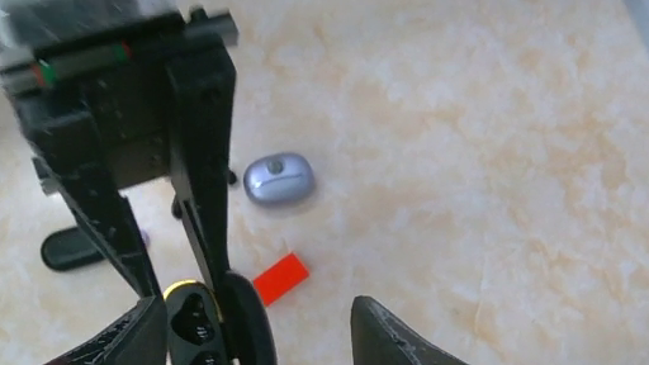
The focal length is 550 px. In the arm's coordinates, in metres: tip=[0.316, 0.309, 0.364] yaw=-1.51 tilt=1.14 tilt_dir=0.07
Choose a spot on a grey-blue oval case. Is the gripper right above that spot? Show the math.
Grey-blue oval case: at (279, 178)
Where the gripper would land: (262, 328)
Gap right in the picture ≈ 0.009 m
Gap up in the picture ≈ 0.159 m
Picture right, in the arm's axes = (cos(yaw), sin(yaw)) = (cos(-1.51), sin(-1.51)) = (0.061, -0.998)
Picture up, in the arm's axes = (-sin(yaw), cos(yaw)) = (0.998, 0.061)
Move = gap right · picture right + gap up · picture up = 0.009 · (0.061, -0.998) + 0.159 · (0.998, 0.061) = (0.159, 0.001) m
Target = tip + move = (0.316, 0.309) + (0.159, 0.001) = (0.475, 0.310) m
Distance to move = √(0.159² + 0.001²) = 0.159 m
Lined up (within 0.02 m)? 0.159 ≥ 0.02, so no
